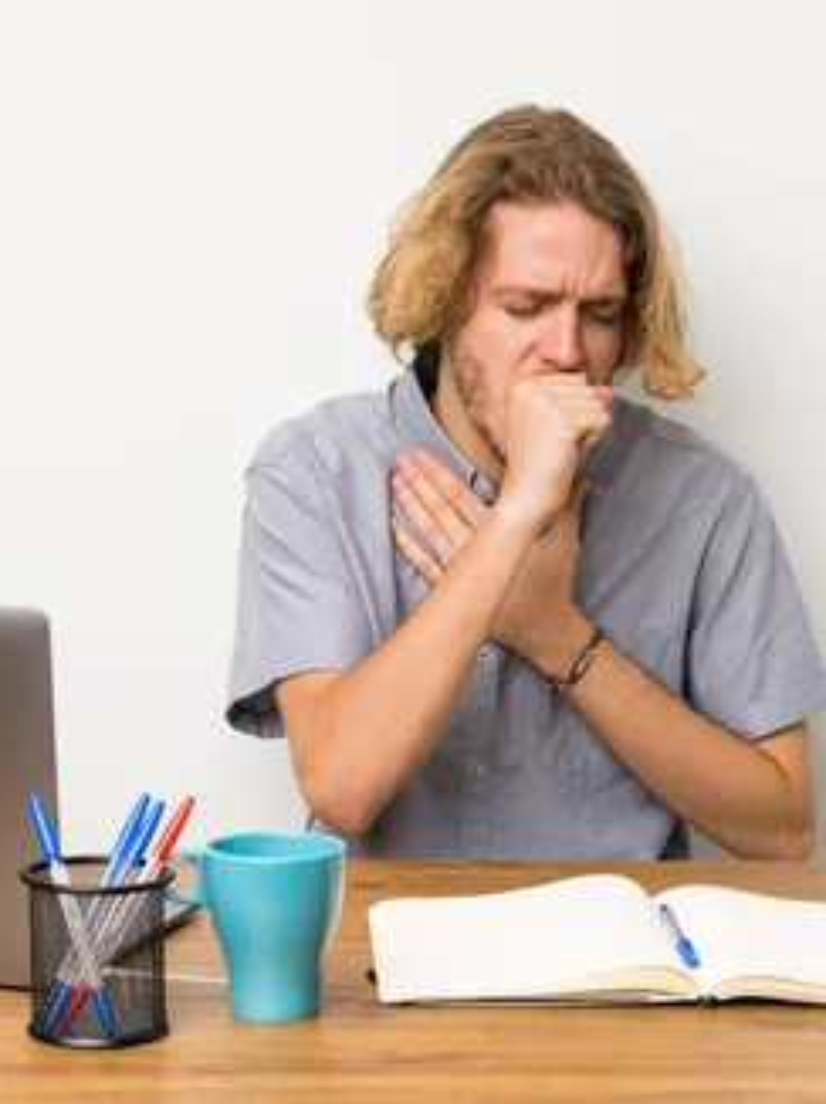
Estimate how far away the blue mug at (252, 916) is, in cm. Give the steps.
Edge pixels: (259, 831), (259, 1023)
Physical size ≈ 11.5 cm
Size in the image = 1023 - 831 = 192 px
Focal length ≈ 2280 px
Distance from the camera = focal length * physical size / size in the image = 2280 * 11.5 / 192 = 136.6 cm
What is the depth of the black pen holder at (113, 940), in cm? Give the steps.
Edge pixels: (95, 855), (95, 1048)
Physical size ≈ 11.3 cm
Size in the image = 1048 - 855 = 193 px
Distance from the camera = focal length * physical size / size in the image = 2280 * 11.3 / 193 = 133.5 cm
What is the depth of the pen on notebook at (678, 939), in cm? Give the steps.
Edge pixels: (662, 903), (696, 969)
Physical size ≈ 4.9 cm
Size in the image = sqrt((696 - 662)^2 + (969 - 903)^2) = 74 px
Distance from the camera = focal length * physical size / size in the image = 2280 * 4.9 / 74 = 151.0 cm
